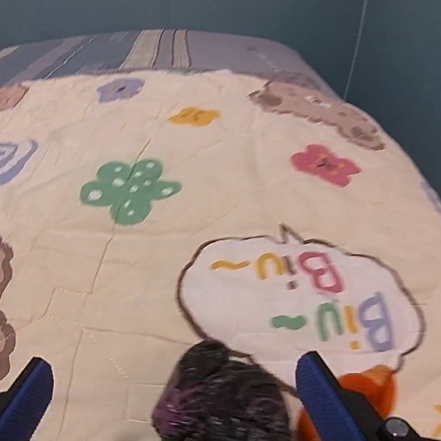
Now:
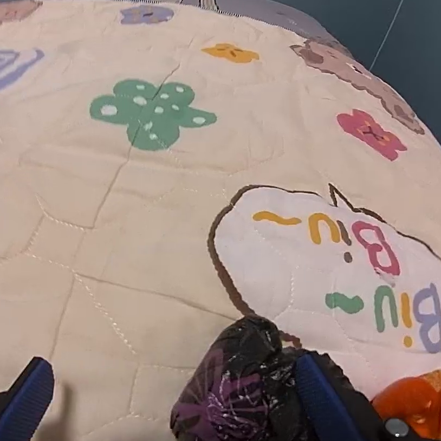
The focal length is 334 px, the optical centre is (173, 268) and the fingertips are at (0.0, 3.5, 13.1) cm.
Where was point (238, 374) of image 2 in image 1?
[186, 386]
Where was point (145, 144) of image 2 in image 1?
[125, 220]
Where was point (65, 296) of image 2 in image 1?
[76, 343]
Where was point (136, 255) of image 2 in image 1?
[124, 308]
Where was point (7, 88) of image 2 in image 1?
[12, 180]
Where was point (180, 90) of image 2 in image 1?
[150, 166]
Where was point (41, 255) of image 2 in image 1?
[57, 316]
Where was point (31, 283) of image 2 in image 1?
[51, 337]
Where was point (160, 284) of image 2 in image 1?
[141, 327]
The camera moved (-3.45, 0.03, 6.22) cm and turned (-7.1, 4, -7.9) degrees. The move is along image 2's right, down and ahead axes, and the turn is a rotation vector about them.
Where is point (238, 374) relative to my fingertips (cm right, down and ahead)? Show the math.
Match in image 1: (186, 386)
Lens distortion: small
With the camera's turn undone = (186, 386) rotated by (7.1, -4, 7.9) degrees = (150, 340)
Shift in x = 150 - 238 = -88 px
Pixels from centre = 150 - 173 = -23 px
Depth = (focal length · move right - pixels from centre · move ahead) / shift = (334 · (-3.45) - (-23) · 6.22) / (-88) = (-1152.3 - (-143.06)) / (-88) = -1009.24 / (-88) = 11.5 cm
Right of the camera ≈ 2.3 cm
Down from the camera ≈ 3.8 cm
From the fingertips = (right, down, depth) - fingertips = (2.3, 3.8, 11.5) - (0.0, 3.5, 13.1) = (2.3, 0.3, -1.6) cm
If I closed now, would that point be between the fingertips? maybe
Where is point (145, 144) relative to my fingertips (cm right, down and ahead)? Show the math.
Match in image 1: (125, 220)
Lens distortion: small
With the camera's turn undone = (125, 220) rotated by (7.1, -4, 7.9) degrees = (110, 168)
Shift in x = 110 - 145 = -35 px
Pixels from centre = 110 - 173 = -63 px
Depth = (focal length · move right - pixels from centre · move ahead) / shift = (334 · (-3.45) - (-63) · 6.22) / (-35) = (-1152.3 - (-391.86)) / (-35) = -760.44 / (-35) = 21.7 cm
Right of the camera ≈ -1.9 cm
Down from the camera ≈ -8.5 cm
From the fingertips = (right, down, depth) - fingertips = (-1.9, -8.5, 21.7) - (0.0, 3.5, 13.1) = (-1.9, -12.0, 8.6) cm
If I closed now, would that point be between the fingertips? no
